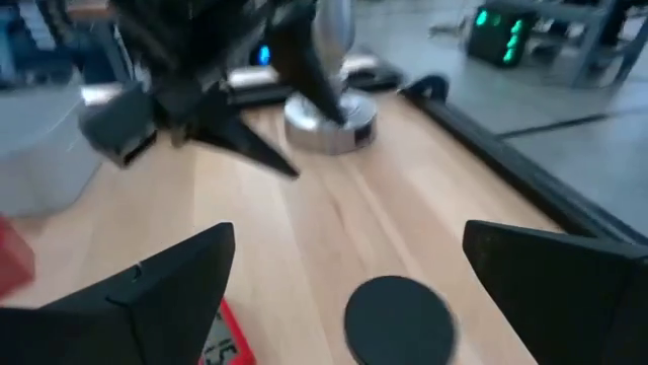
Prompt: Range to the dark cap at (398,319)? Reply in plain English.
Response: The estimated depth of the dark cap at (398,319) from the camera is 13.7 cm.

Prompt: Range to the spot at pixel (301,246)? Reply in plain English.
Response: The estimated depth of the spot at pixel (301,246) from the camera is 30.0 cm.

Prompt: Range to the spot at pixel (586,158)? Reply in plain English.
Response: The estimated depth of the spot at pixel (586,158) from the camera is 188.7 cm.

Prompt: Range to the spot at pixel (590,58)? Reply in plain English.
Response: The estimated depth of the spot at pixel (590,58) from the camera is 261.4 cm.

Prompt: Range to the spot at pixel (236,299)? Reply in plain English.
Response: The estimated depth of the spot at pixel (236,299) from the camera is 25.8 cm.

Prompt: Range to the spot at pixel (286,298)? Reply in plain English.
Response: The estimated depth of the spot at pixel (286,298) from the camera is 25.8 cm.

